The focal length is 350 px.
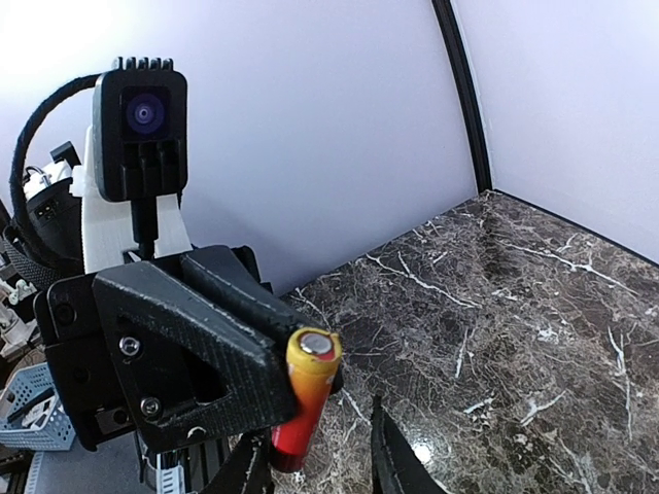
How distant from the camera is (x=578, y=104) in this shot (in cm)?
46.1

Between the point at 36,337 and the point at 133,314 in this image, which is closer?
the point at 133,314

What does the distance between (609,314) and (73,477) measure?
35.68 inches

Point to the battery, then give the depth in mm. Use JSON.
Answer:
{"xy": [305, 398], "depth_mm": 67}

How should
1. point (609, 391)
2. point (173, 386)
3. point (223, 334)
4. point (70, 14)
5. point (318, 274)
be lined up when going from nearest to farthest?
point (223, 334)
point (173, 386)
point (609, 391)
point (70, 14)
point (318, 274)

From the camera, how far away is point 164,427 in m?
0.095

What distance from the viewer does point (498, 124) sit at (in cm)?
69.0

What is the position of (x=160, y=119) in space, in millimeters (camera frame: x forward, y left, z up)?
(120, 61, 49)

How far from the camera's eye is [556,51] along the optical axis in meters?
0.447

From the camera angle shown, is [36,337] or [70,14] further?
[36,337]

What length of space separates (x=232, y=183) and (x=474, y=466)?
598 mm

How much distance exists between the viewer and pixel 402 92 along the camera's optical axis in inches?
27.13

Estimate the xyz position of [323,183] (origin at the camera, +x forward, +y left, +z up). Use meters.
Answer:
(0.709, -0.008, 0.131)

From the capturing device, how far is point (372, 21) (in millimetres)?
610

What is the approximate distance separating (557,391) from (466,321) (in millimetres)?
179

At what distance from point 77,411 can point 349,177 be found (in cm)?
67.3

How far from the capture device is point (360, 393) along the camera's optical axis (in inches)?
17.69

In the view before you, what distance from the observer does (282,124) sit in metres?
0.638
